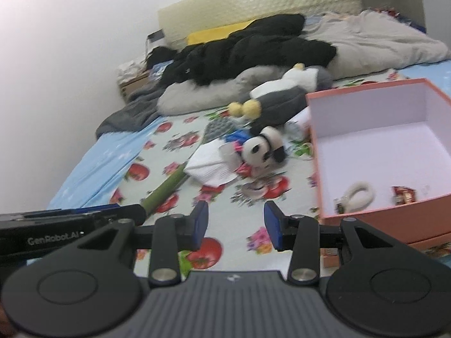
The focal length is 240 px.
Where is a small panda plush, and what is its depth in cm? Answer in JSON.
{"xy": [263, 152], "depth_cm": 46.7}
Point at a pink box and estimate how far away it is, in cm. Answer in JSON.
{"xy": [403, 132], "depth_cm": 45.6}
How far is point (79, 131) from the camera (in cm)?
145.7
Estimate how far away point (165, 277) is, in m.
0.06
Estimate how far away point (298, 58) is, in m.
0.72
